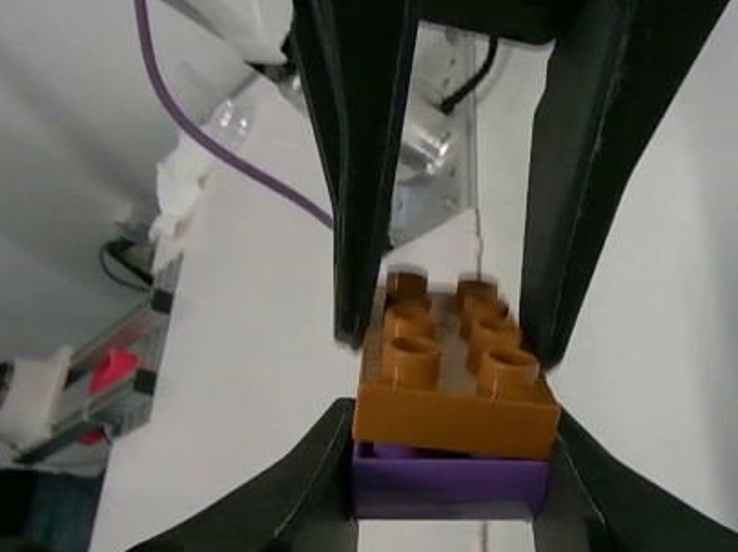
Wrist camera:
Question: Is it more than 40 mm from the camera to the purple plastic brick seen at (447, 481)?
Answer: yes

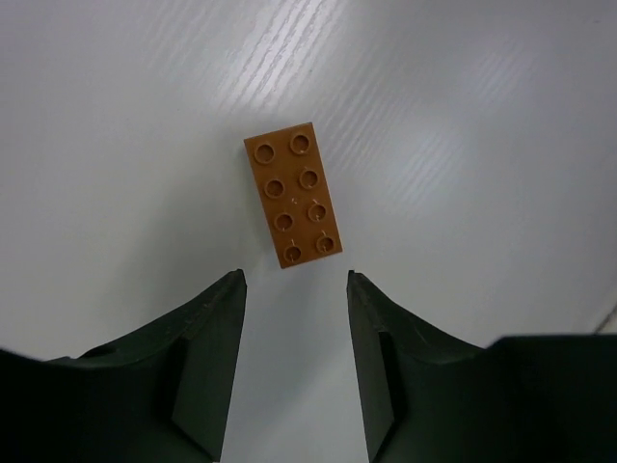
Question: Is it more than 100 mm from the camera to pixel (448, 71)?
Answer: yes

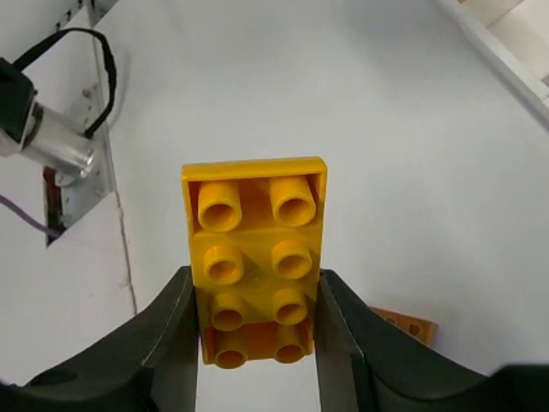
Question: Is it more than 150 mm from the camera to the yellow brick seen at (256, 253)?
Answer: no

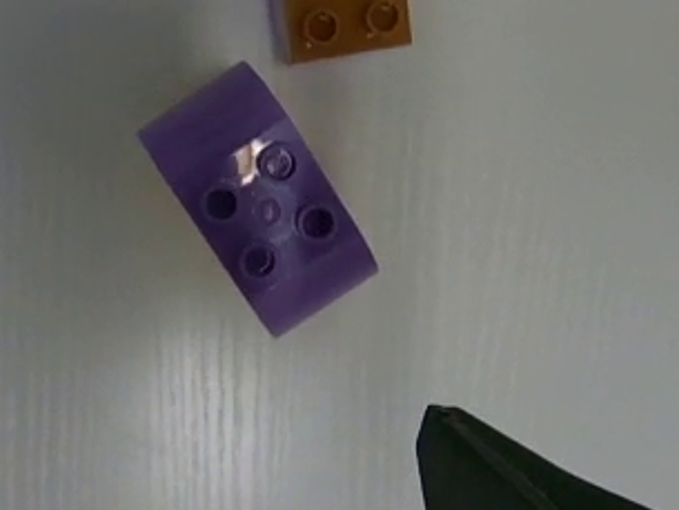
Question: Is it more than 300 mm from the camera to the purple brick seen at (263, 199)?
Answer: no

